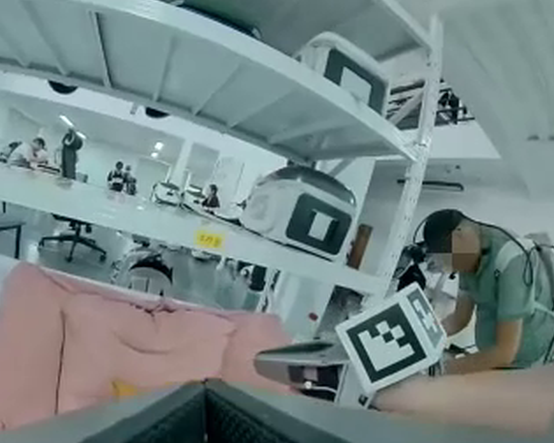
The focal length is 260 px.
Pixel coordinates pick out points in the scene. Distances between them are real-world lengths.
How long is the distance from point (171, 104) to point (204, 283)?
2462 mm

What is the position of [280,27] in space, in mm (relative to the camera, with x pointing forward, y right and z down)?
(1006, 55, -802)

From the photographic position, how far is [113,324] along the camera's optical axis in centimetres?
42.4

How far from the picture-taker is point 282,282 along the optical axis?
1355 millimetres

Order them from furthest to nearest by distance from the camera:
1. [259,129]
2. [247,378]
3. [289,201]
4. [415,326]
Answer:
[259,129]
[289,201]
[247,378]
[415,326]

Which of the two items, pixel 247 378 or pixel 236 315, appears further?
pixel 236 315

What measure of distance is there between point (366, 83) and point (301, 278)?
84.6cm

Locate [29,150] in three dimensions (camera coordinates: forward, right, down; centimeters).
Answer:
(327.7, -418.6, -139.7)

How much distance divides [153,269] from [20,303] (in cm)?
91.6

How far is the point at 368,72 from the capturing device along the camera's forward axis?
0.802m

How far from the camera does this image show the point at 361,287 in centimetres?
79.3

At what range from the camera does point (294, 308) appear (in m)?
1.250

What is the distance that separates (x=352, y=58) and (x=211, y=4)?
1.439ft

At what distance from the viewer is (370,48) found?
39.62 inches

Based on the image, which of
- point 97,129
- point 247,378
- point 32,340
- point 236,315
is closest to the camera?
point 32,340

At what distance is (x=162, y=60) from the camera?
25.10 inches

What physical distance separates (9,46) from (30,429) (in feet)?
3.823

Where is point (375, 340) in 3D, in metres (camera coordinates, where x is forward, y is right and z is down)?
(0.210, 0.084, 0.094)

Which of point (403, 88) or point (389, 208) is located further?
point (389, 208)

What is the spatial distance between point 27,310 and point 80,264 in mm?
1888

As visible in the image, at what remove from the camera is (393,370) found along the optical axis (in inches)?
7.72

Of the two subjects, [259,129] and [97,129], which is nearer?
[259,129]

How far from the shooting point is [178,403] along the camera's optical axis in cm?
7.6
